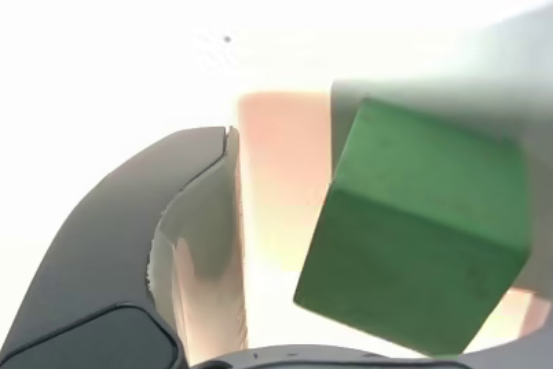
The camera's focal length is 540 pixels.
the matte green cube real width: 0.039 meters
the matte green cube depth value: 0.104 meters
